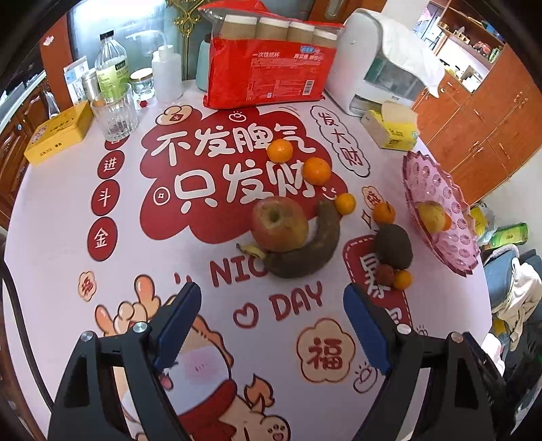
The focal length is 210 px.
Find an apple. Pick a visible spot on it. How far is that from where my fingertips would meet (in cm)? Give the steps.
Where the fingertips would meet: at (269, 284), depth ≈ 13.1 cm
Apple: at (279, 224), depth ≈ 21.7 cm
Forward = object depth − fingertip depth = 21.7 − 13.1 = 8.6 cm
Right of the fingertips ≈ 1.1 cm
Down from the fingertips ≈ -4.1 cm
Distance = √(forward² + right² + down²) = √(8.6² + 1.1² + (-4.1)²) = 9.6 cm
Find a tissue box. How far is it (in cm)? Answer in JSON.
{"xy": [390, 131], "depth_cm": 38.4}
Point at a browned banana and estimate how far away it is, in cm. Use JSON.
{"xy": [315, 248], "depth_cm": 24.7}
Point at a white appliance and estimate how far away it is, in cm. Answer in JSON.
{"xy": [379, 68], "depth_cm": 30.9}
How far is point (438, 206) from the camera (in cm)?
29.2
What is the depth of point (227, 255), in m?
0.250
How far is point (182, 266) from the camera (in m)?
0.232
